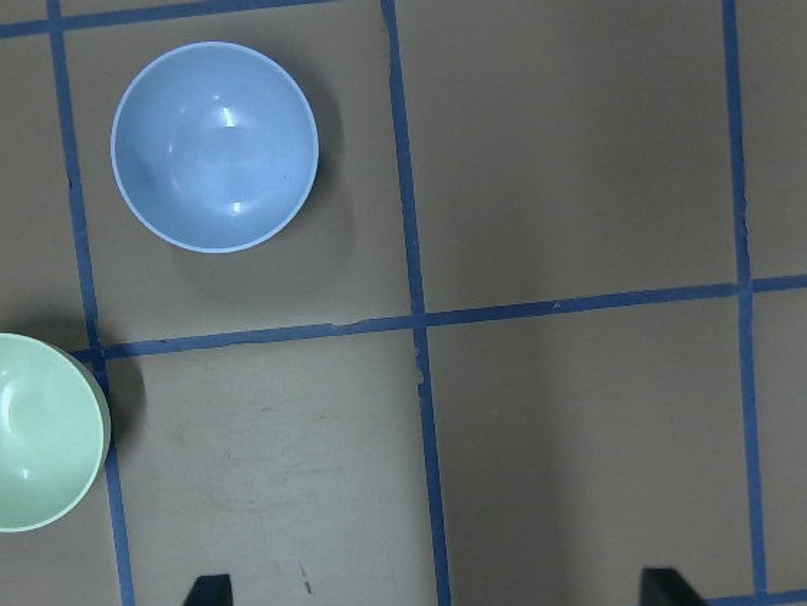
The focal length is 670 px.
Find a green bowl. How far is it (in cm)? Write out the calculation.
Location: (13, 424)
Endpoints: (13, 335), (13, 530)
Apparent size = 530 − 335 = 195 px
Real size ≈ 13.4 cm
Distance from the camera = focal length × real size / apparent size = 670 × 13.4 / 195 = 46.0 cm
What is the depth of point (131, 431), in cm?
50.5
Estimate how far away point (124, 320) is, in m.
0.499
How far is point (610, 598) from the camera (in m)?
0.508
